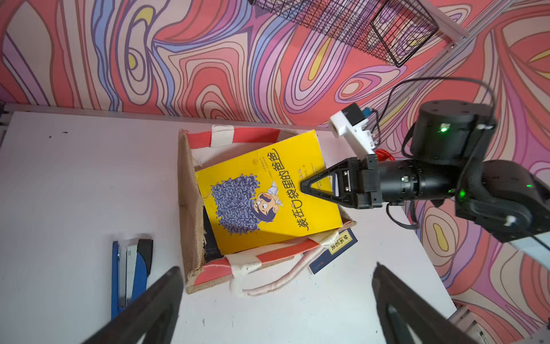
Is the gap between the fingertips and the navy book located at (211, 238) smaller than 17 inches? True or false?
True.
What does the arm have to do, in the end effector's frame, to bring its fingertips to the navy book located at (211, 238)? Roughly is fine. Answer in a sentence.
Using the gripper's own axes, the move from the fingertips to the navy book located at (211, 238) is 12 centimeters left, 17 centimeters down and 19 centimeters forward.
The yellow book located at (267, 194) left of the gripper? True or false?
True.
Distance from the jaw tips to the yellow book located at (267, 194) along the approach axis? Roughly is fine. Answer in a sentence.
For the fingertips to be even with the yellow book located at (267, 194), the arm must advance 21 centimeters.
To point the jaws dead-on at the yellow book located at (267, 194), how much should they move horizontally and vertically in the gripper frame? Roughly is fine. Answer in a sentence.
Aligning the claw with the yellow book located at (267, 194) in gripper coordinates takes 1 centimeter left and 9 centimeters down.
